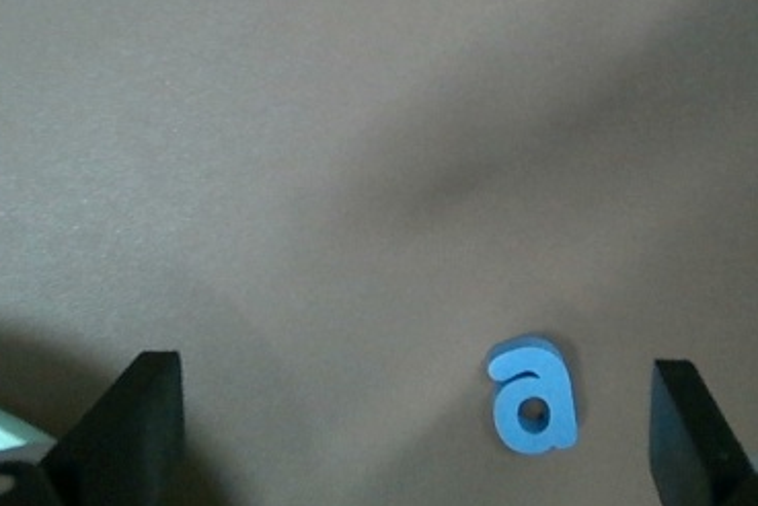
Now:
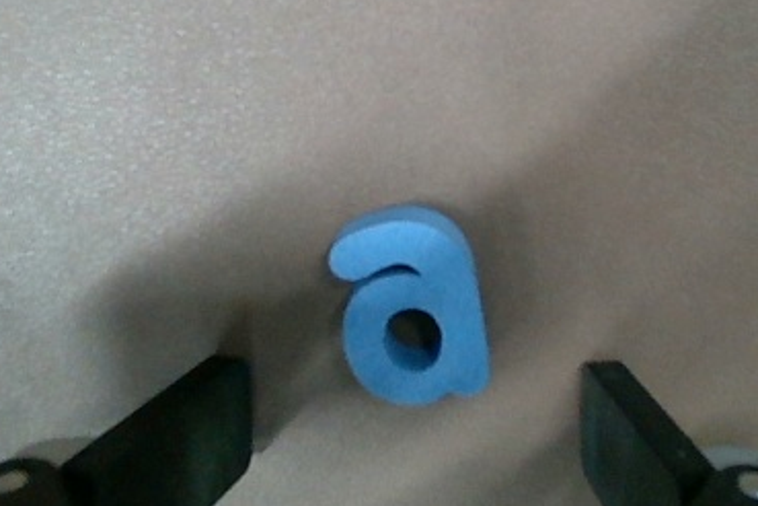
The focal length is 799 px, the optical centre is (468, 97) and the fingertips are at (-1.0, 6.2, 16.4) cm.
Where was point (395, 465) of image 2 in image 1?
[520, 491]
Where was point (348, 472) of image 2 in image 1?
[492, 493]
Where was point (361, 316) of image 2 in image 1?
[505, 401]
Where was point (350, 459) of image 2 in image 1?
[493, 487]
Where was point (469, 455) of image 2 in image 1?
[564, 484]
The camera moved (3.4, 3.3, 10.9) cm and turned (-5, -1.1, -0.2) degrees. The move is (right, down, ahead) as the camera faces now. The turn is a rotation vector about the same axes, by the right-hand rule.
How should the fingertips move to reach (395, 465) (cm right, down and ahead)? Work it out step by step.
Same point in image 1: (520, 491)
Lens distortion: small
Without the rotation = (520, 491) rotated by (5, 1.1, 0.2) degrees = (532, 408)
Shift in x = 532 − 395 = 137 px
Pixels from centre = 532 − 468 = 64 px
Depth = (focal length × move right − pixels from centre × move ahead) ÷ shift = (799 × 3.4 − 64 × 10.9) ÷ 137 = (2716.6 − 697.6) ÷ 137 = 2019 ÷ 137 = 14.7 cm
Right of the camera = (x − centre x) × depth ÷ focal length = (395 − 468) × 14.7 ÷ 799 = -1.3 cm
Down from the camera = (y − centre y) × depth ÷ focal length = (465 − 97) × 14.7 ÷ 799 = 6.8 cm
Offset = (right, down, depth) − fingertips = (-1.3, 6.8, 14.7) − (-1.0, 6.2, 16.4) = (-0.3, 0.6, -1.7) cm
Between the fingers? yes
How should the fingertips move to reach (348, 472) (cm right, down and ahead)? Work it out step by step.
Same point in image 1: (492, 493)
Lens distortion: small
Without the rotation = (492, 493) rotated by (5, 1.1, 0.2) degrees = (505, 410)
Shift in x = 505 − 348 = 157 px
Pixels from centre = 505 − 468 = 37 px
Depth = (focal length × move right − pixels from centre × move ahead) ÷ shift = (799 × 3.4 − 37 × 10.9) ÷ 157 = (2716.6 − 403.3) ÷ 157 = 2313.3 ÷ 157 = 14.7 cm
Right of the camera = (x − centre x) × depth ÷ focal length = (348 − 468) × 14.7 ÷ 799 = -2.2 cm
Down from the camera = (y − centre y) × depth ÷ focal length = (472 − 97) × 14.7 ÷ 799 = 6.9 cm
Offset = (right, down, depth) − fingertips = (-2.2, 6.9, 14.7) − (-1.0, 6.2, 16.4) = (-1.2, 0.7, -1.7) cm
Between the fingers? yes
